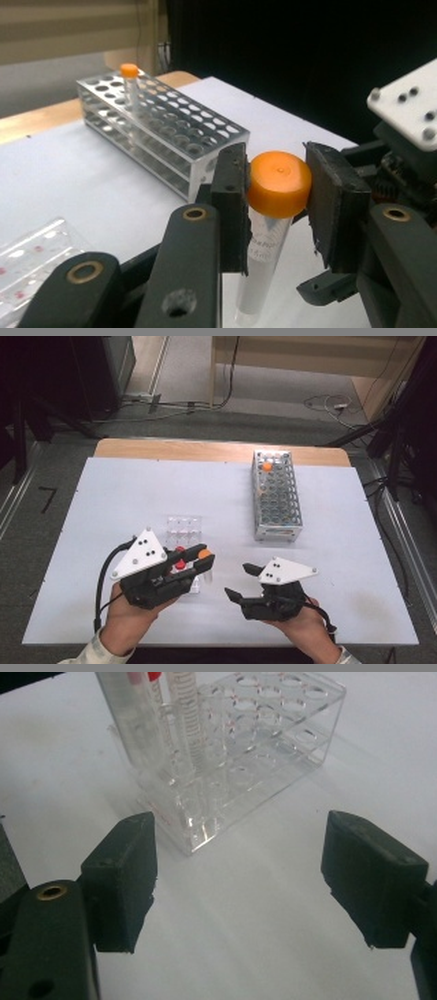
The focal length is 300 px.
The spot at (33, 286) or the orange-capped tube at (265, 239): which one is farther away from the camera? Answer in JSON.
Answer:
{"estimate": "spot at (33, 286)"}
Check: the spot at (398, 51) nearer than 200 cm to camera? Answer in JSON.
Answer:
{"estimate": true}
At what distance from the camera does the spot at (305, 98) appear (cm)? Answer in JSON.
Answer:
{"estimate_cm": 119.7}
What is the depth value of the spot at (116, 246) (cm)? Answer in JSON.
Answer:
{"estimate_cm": 31.9}
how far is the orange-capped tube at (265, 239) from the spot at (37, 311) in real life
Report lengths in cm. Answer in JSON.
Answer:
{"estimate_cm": 7.9}
